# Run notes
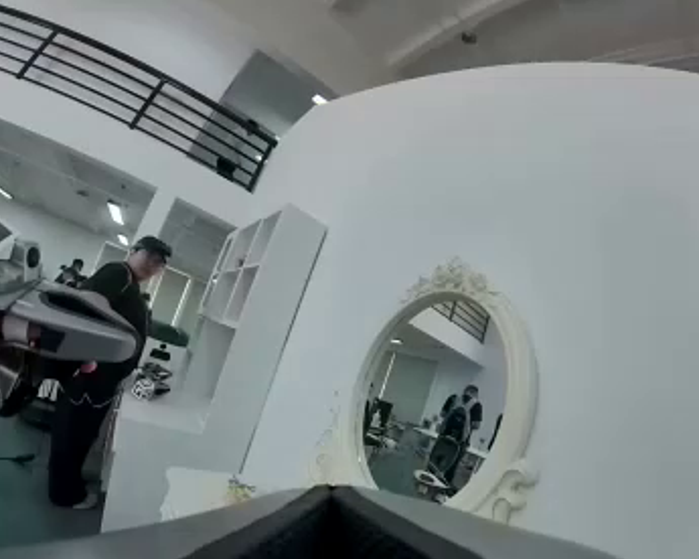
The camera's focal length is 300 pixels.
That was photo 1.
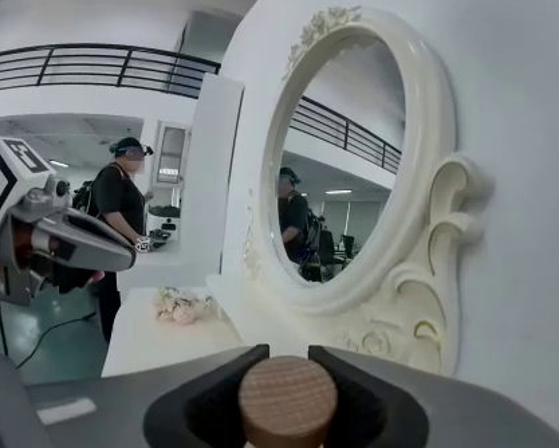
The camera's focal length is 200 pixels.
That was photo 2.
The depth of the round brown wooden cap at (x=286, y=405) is 2.5in.
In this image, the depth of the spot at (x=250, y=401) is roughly 2.5in.
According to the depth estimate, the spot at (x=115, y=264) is 7.1in from the camera.
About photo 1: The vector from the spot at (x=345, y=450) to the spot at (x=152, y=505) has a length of 17.3in.
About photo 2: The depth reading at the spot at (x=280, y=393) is 2.6in.
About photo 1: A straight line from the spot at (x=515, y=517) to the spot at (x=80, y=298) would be 16.2in long.
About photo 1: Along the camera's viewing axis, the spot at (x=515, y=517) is 6.7in out.
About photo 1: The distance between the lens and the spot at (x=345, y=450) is 11.9in.
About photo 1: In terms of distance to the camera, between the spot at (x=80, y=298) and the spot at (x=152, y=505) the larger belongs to the spot at (x=152, y=505).
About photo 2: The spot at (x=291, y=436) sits 2.1in from the camera.
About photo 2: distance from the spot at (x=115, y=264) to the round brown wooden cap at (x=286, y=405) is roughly 8.5in
